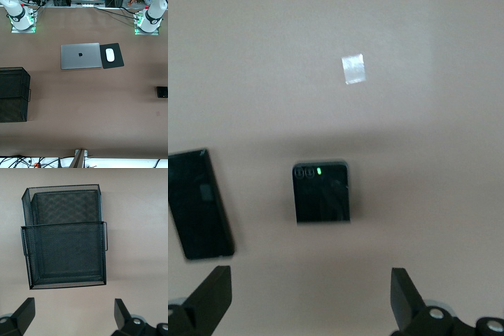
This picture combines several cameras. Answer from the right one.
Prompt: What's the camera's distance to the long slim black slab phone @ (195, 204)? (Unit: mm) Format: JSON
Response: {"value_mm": 362}

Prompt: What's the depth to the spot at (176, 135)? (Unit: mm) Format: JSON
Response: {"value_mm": 348}

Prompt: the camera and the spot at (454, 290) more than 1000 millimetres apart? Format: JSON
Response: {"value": false}

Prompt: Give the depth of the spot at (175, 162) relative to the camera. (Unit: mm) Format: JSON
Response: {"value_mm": 348}

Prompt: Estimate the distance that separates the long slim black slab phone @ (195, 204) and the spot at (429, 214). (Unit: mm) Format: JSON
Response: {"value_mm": 320}

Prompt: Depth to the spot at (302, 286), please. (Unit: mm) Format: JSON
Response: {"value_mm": 400}

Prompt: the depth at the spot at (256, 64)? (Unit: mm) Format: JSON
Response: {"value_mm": 324}

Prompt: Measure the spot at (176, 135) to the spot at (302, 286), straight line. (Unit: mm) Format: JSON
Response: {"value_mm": 276}

